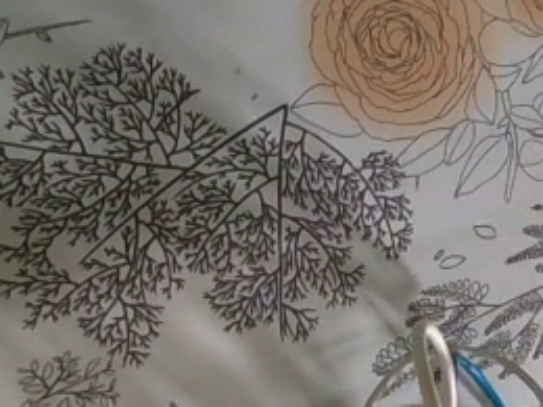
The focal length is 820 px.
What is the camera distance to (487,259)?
177mm

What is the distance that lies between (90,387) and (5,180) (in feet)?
0.138

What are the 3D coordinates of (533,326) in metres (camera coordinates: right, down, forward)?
(0.060, 0.028, 0.180)

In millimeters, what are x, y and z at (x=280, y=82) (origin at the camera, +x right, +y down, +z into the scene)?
(2, -25, 167)

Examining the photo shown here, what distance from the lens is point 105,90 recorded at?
0.161m

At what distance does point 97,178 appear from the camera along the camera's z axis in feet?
0.527

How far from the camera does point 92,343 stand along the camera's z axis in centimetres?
16.1

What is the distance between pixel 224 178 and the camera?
0.165 meters

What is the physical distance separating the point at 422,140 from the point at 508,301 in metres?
0.041

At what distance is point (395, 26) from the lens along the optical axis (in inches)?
6.75

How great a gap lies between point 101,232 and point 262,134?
36 millimetres

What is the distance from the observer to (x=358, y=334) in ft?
0.563

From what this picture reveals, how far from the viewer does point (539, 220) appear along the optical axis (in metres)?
0.179

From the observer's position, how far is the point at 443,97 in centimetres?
17.4

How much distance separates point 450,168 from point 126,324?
0.074m

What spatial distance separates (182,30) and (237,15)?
0.037ft

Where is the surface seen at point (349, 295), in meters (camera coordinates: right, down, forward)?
(0.017, 0.019, 0.171)
